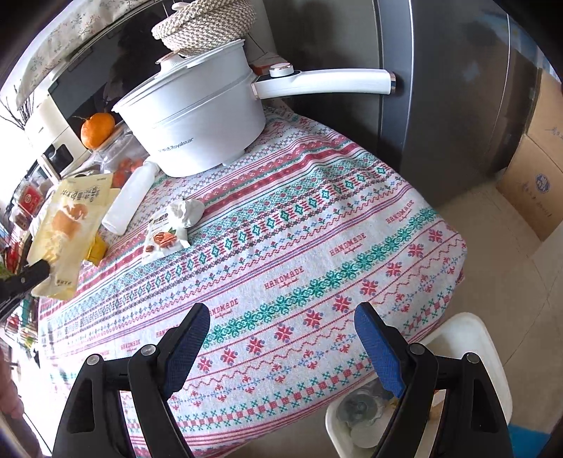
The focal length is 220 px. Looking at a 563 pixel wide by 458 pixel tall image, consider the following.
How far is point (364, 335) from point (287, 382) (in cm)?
9.3

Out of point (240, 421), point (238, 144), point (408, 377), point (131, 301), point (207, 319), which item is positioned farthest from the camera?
point (238, 144)

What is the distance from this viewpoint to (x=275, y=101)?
448 mm

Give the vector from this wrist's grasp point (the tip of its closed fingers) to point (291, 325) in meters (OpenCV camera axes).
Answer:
(0.006, 0.030, 0.050)

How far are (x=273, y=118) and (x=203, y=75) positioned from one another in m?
0.186

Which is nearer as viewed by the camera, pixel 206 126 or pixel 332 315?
pixel 332 315

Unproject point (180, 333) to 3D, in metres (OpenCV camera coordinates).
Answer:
(-0.046, 0.038, 0.084)

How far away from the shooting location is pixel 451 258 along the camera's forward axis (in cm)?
15.4

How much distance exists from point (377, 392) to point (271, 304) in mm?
179

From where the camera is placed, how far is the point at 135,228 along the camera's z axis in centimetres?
29.9

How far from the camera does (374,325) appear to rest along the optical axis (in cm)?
9.1

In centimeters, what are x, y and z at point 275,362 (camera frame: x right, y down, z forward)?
(-0.6, 9.7, 16.5)

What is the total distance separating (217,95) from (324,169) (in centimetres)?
17.0

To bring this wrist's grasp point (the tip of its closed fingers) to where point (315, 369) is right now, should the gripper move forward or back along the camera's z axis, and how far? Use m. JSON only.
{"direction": "forward", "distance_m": 0.024}

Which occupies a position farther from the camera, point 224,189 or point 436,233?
point 224,189

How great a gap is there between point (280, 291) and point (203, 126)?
8.95 inches

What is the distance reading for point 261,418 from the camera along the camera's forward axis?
0.141 m

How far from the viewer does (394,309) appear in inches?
6.05

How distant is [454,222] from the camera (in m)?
0.499

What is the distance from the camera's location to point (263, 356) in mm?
170

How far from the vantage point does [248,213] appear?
253 millimetres

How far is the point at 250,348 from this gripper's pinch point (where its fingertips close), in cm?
7.6

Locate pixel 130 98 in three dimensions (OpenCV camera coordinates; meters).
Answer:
(-0.189, -0.185, 0.169)

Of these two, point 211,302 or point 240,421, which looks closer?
point 240,421

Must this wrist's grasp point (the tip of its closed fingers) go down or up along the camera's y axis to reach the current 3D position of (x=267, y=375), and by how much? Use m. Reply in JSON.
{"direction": "down", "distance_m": 0.071}

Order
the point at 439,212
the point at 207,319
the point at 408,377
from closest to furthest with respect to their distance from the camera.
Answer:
the point at 408,377, the point at 207,319, the point at 439,212

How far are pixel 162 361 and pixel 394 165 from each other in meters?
0.420
